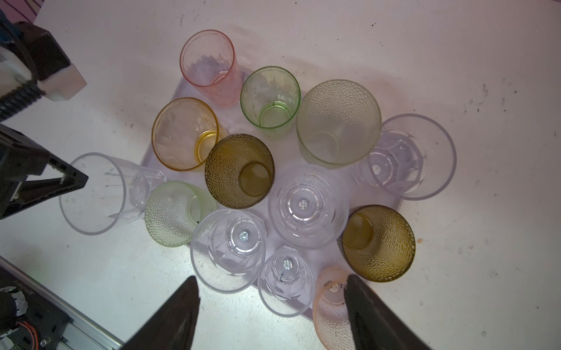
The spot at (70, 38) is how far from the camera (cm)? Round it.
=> about 38 centimetres
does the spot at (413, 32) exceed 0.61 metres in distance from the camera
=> no
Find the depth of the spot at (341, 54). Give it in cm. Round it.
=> about 32 centimetres
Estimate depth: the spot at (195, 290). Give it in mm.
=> about 85 millimetres
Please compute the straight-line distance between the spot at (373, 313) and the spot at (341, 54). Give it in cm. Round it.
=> about 35 centimetres
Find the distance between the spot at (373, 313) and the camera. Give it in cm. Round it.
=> about 7 centimetres
